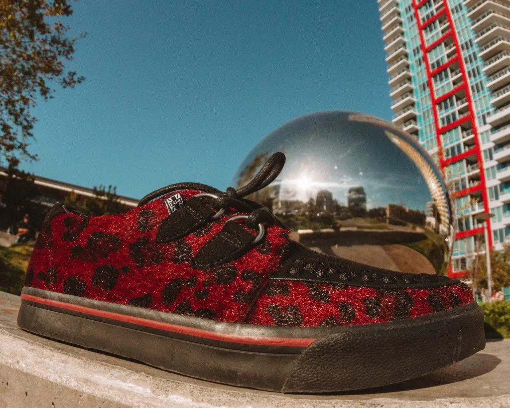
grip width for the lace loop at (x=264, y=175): 1 cm
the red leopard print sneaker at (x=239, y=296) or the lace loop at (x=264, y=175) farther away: the lace loop
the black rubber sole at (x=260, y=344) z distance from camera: 28 cm
